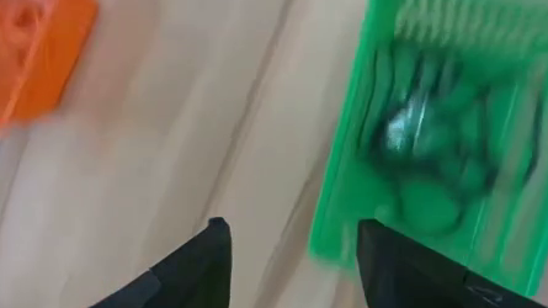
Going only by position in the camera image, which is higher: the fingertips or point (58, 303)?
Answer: The fingertips.
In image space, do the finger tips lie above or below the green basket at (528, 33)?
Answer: Below.
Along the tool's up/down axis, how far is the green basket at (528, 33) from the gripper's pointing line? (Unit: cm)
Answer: Up: 5.0 centimeters.
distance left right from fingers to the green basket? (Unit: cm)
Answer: Right: 13.1 centimeters.
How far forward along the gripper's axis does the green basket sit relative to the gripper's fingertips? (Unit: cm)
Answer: About 12.3 centimeters.
